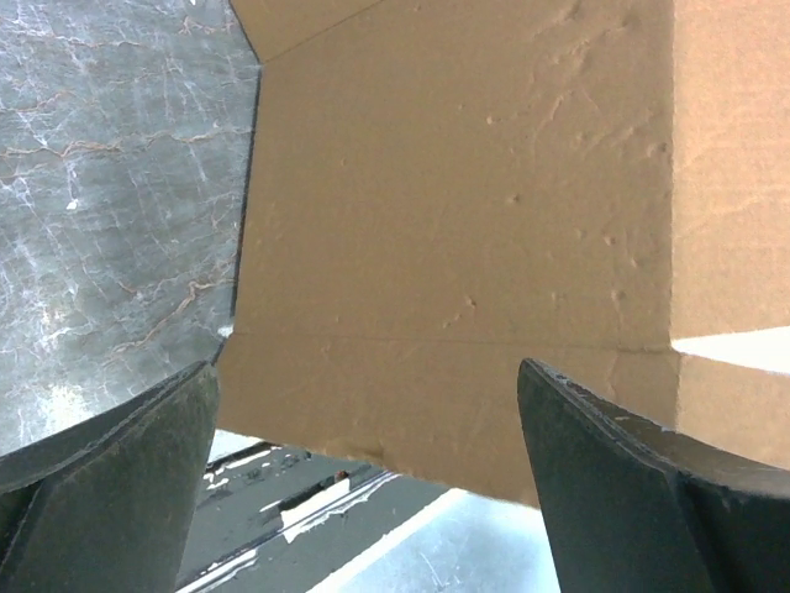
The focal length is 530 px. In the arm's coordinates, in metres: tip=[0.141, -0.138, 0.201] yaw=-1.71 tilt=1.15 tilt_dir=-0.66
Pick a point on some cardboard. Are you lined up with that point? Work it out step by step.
Cardboard: at (565, 182)
Spot straight below the gripper: (91, 343)
Gap right in the image ≈ 0.088 m
Gap up in the image ≈ 0.064 m
Image right, in the arm's axes = (cos(yaw), sin(yaw)) = (cos(-1.71), sin(-1.71)) = (-0.139, -0.990)
Image up, in the arm's axes = (-sin(yaw), cos(yaw)) = (0.990, -0.139)
Move = gap right * image right + gap up * image up = 0.088 * (-0.139, -0.990) + 0.064 * (0.990, -0.139) = (0.051, -0.096) m
New position = tip + move = (0.141, -0.138) + (0.051, -0.096) = (0.192, -0.234) m
Length of the move = sqrt(0.051^2 + (-0.096)^2) = 0.109 m
Lined up (within 0.02 m)? 0.109 >= 0.02, so no
